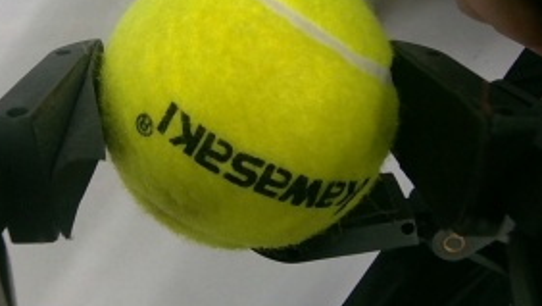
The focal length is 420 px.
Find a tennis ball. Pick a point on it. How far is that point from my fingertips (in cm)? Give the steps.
Where the fingertips would meet: pixel (243, 76), depth ≈ 10.8 cm
Tennis ball: pixel (248, 99), depth ≈ 6.4 cm
Ahead = object depth - fingertip depth = 6.4 - 10.8 = -4.4 cm
Right of the fingertips ≈ -0.1 cm
Down from the fingertips ≈ 0.5 cm
Distance = √(ahead² + right² + down²) = √((-4.4)² + (-0.1)² + 0.5²) = 4.4 cm
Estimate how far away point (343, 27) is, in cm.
6.9
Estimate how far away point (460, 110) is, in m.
0.070
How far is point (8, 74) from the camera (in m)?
0.166
